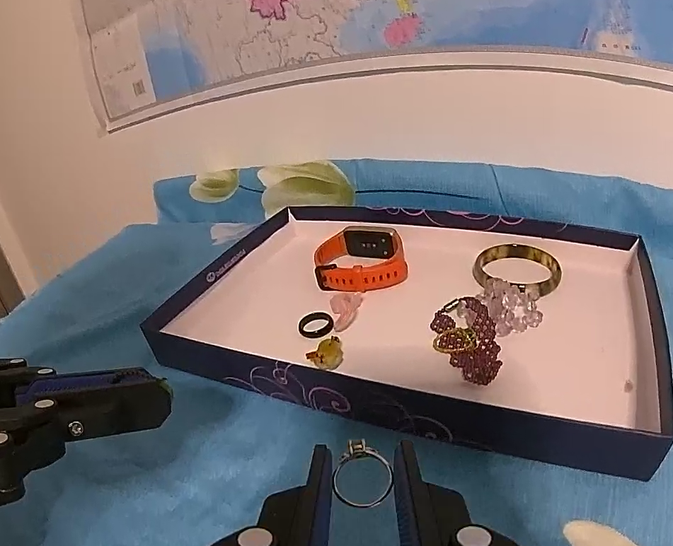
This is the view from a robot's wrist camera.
**Question:** How far does the spot at (407, 20) lie from the point of view of this shot? Roughly is fine. Reply in plain English.
**Answer:** The camera is 35 cm from the spot at (407, 20).

**Question:** How far does the spot at (525, 194) lie from the point of view of this shot? Roughly is fine. Reply in plain English.
**Answer:** The camera is 35 cm from the spot at (525, 194).

**Question:** How far does the spot at (419, 10) lie from the point of view of this shot? Roughly is fine. Reply in plain English.
**Answer:** The camera is 34 cm from the spot at (419, 10).

**Question:** How far does the spot at (517, 258) lie from the point of view of this shot? Roughly is fine. Reply in plain English.
**Answer:** The camera is 31 cm from the spot at (517, 258).

**Question:** How far does the spot at (652, 323) lie from the point of view of this shot? Roughly is fine. Reply in plain English.
**Answer:** The camera is 19 cm from the spot at (652, 323).

**Question:** How far does the spot at (640, 228) lie from the point of view of this shot? Roughly is fine. Reply in plain English.
**Answer:** The camera is 31 cm from the spot at (640, 228).

**Question:** How far off is the spot at (370, 486) from whoever took this picture? Roughly is fine. Reply in plain English.
**Answer:** That's 17 cm.

